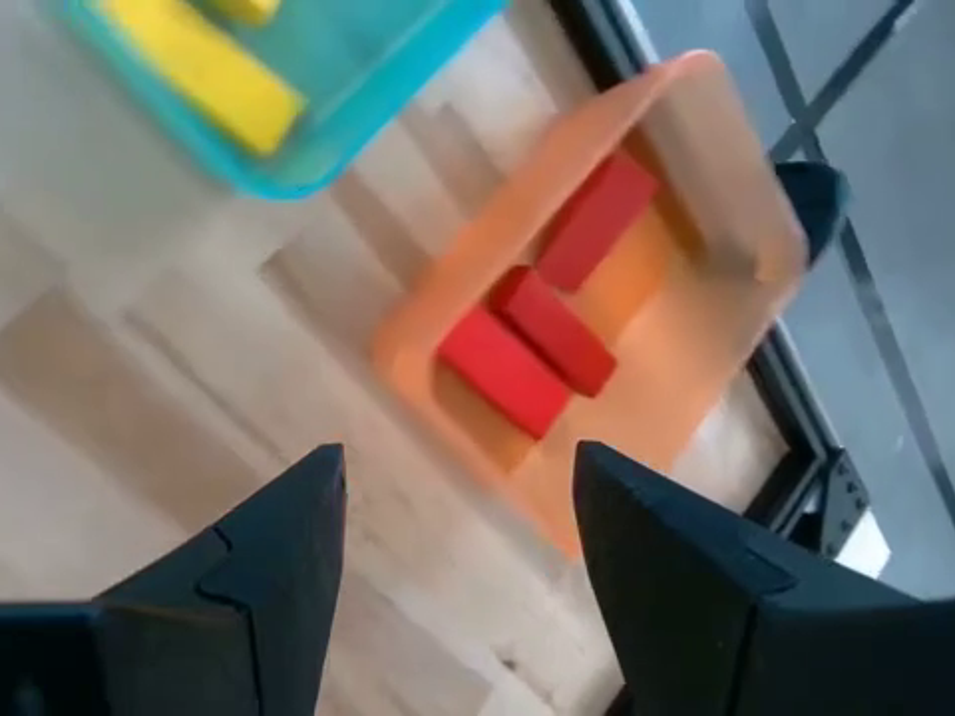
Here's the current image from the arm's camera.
To tow the orange bin located at (693, 221) toward the nearer side edge of the picture, do you pull it right?

yes

If the goal is to get the orange bin located at (693, 221) nearer the photo's vertical midline, should I tap its right or left side?

right

Is the green bin located at (291, 144) closer to the image's right edge than to its left edge?

no

